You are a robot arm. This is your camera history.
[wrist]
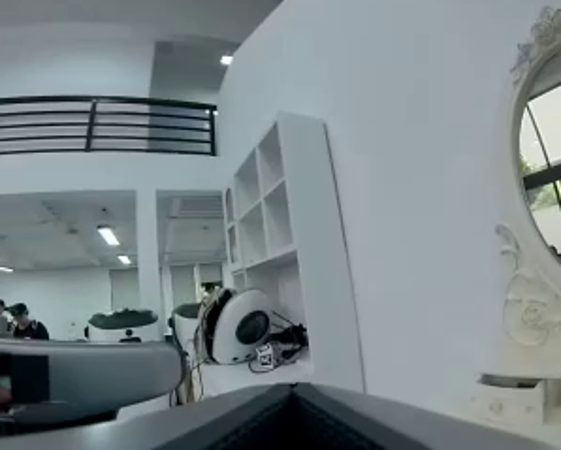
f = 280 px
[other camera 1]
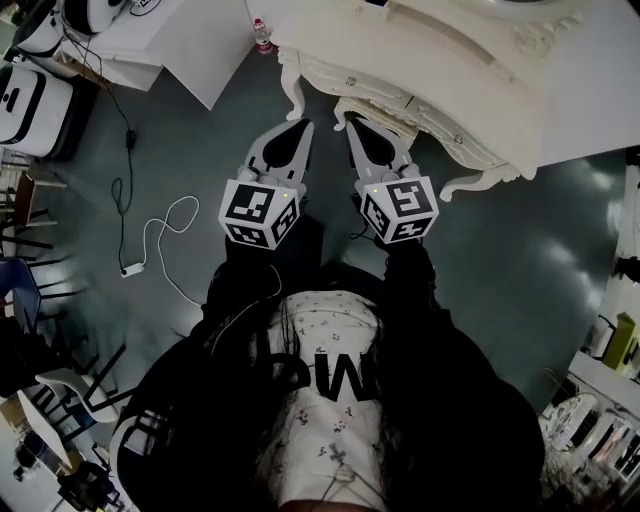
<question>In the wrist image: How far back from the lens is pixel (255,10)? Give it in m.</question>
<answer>I'd estimate 4.41 meters.</answer>
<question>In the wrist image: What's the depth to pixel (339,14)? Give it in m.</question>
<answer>The depth is 1.24 meters.</answer>
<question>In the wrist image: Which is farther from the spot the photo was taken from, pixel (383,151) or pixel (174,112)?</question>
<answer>That's pixel (174,112).</answer>
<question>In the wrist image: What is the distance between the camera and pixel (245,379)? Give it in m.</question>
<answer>The camera is 1.06 meters from pixel (245,379).</answer>
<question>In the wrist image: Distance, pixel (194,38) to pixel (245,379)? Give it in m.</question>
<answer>I get 4.90 meters.</answer>
